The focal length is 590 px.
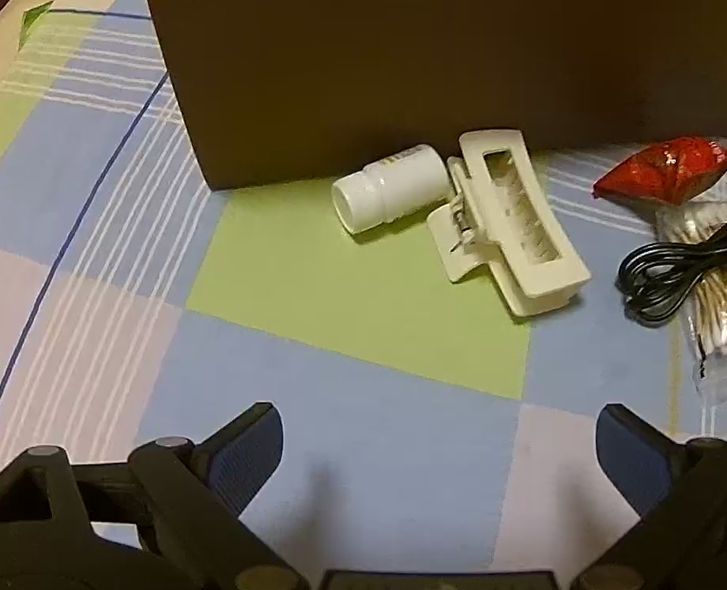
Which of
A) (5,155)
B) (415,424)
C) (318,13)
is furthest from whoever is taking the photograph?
(5,155)

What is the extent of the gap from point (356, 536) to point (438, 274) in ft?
0.386

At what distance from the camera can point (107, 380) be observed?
23.4 cm

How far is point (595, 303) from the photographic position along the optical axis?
25.4 cm

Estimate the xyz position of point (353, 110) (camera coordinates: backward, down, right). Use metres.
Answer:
(-0.238, -0.076, -0.005)

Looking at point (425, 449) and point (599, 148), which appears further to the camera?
point (599, 148)

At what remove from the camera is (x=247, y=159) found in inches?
10.12

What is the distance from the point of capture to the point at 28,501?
0.272ft

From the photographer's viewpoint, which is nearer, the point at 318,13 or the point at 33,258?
the point at 318,13

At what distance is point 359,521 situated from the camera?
0.698 ft

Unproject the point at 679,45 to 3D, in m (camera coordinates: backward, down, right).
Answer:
(-0.219, -0.112, 0.138)

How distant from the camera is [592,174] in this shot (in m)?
0.286

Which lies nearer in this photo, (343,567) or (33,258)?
(343,567)

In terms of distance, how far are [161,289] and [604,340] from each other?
0.648 ft

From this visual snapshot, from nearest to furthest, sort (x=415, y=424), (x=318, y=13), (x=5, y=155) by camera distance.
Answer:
1. (x=318, y=13)
2. (x=415, y=424)
3. (x=5, y=155)

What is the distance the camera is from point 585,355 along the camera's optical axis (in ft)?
0.798

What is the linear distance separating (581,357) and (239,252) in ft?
0.519

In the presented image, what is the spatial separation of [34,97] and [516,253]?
0.290 m

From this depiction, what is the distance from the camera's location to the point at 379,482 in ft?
0.720

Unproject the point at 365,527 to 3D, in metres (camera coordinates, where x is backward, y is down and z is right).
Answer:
(-0.212, 0.088, -0.001)

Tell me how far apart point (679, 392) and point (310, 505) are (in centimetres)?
16.6

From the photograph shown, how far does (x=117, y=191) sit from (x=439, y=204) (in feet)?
0.525

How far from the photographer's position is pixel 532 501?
0.216 metres
